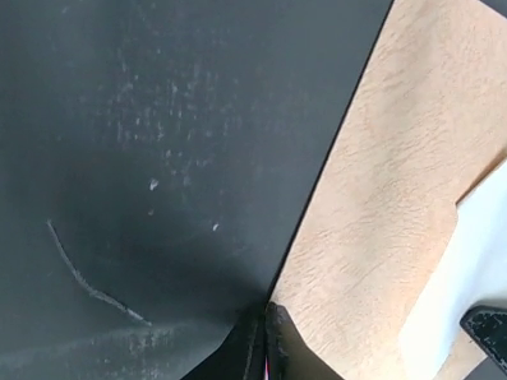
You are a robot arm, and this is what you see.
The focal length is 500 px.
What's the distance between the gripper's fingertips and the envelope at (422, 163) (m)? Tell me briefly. My estimate: 0.068 metres.
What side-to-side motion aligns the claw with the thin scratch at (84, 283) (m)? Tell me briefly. Close to 0.042 metres to the left.
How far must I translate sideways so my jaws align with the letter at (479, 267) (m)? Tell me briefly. Something like 0.087 metres to the right.
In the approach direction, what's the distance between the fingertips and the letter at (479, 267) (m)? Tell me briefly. The letter at (479, 267) is 0.045 metres ahead.
